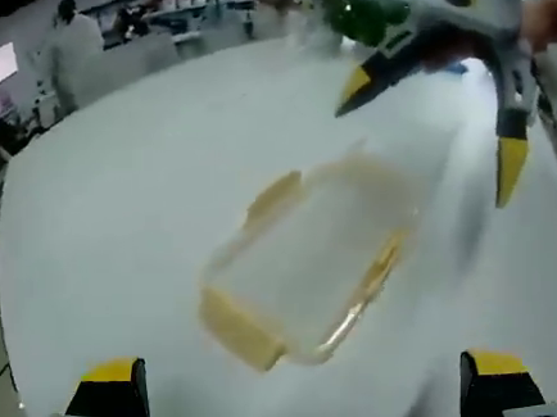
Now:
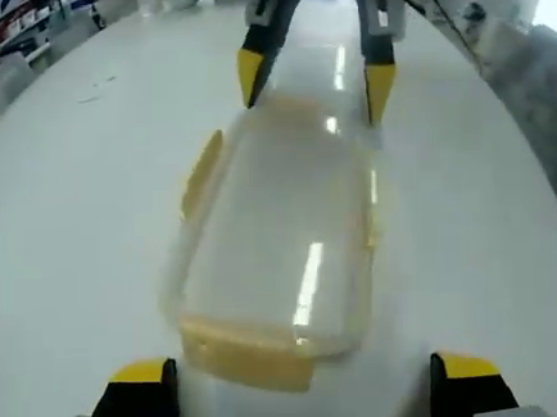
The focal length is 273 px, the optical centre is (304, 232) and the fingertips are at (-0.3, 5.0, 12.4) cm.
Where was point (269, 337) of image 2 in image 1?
[260, 320]
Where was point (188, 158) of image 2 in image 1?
[266, 180]
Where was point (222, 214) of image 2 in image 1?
[277, 234]
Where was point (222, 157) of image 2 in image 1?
[296, 192]
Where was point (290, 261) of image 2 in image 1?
[308, 280]
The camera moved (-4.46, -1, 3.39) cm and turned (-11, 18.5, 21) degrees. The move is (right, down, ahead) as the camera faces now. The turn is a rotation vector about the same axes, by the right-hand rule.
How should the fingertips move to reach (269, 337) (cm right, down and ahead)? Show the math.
Same point in image 1: (260, 320)
Lens distortion: small
Without the rotation = (260, 320) rotated by (11, -18.5, -21) degrees = (196, 297)
Shift in x = 196 - 269 = -73 px
Pixels from centre = 196 - 304 = -108 px
Depth = (focal length * move right - pixels from centre * move ahead) / shift = (273 * (-4.46) - (-108) * 3.39) / (-73) = (-1217.58 - (-366.12)) / (-73) = -851.46 / (-73) = 11.7 cm
Right of the camera ≈ -1.6 cm
Down from the camera ≈ 4.8 cm
Offset = (right, down, depth) - fingertips = (-1.6, 4.8, 11.7) - (-0.3, 5.0, 12.4) = (-1.3, -0.2, -0.7) cm
Between the fingers? yes
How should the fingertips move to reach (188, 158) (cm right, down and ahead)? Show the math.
Same point in image 1: (266, 180)
Lens distortion: too large to triangulate
Depth by eye ≈ 18.9 cm
Right of the camera ≈ -8.9 cm
Down from the camera ≈ -5.6 cm
Offset = (right, down, depth) - fingertips = (-8.9, -5.6, 18.9) - (-0.3, 5.0, 12.4) = (-8.6, -10.6, 6.5) cm
Between the fingers? no
